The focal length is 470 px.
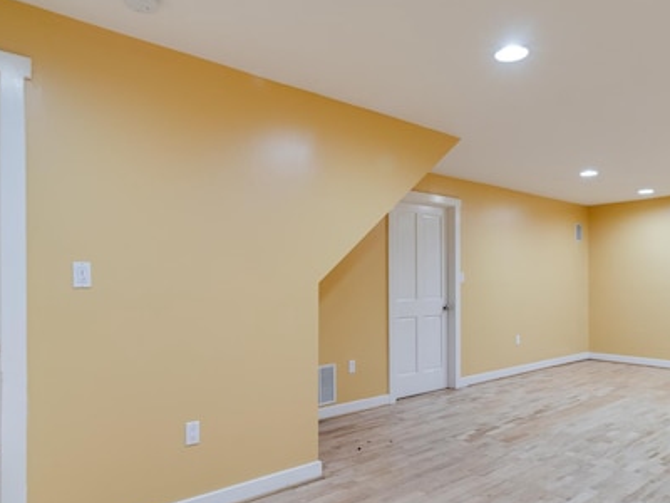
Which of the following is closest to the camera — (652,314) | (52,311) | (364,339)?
(52,311)

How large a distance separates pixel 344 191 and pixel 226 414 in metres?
1.55

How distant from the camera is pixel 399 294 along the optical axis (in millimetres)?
4780

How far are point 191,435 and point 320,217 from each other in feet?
4.80

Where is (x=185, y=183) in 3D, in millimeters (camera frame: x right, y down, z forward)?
(-766, -342, 2574)

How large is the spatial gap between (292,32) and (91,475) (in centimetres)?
228

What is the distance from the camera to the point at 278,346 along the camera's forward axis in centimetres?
283

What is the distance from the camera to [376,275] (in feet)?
15.1

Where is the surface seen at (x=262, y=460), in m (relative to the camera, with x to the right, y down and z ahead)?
(-0.42, 1.23, 2.71)

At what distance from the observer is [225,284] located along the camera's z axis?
8.75ft

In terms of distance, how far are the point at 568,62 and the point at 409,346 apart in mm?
3126

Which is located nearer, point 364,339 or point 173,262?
point 173,262

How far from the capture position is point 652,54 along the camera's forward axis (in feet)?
7.82

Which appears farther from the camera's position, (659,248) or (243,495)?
(659,248)

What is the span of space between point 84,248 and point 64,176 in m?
0.33

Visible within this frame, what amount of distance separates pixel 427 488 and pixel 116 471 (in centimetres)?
171

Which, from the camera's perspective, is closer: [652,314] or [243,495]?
[243,495]

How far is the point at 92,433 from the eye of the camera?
2.25m

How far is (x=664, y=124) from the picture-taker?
11.2ft

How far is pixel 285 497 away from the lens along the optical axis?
8.76 feet

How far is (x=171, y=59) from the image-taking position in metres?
2.58

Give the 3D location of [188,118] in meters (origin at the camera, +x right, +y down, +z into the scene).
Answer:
(-0.75, -0.68, 2.61)

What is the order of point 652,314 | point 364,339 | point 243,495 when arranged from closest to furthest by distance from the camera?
point 243,495 → point 364,339 → point 652,314
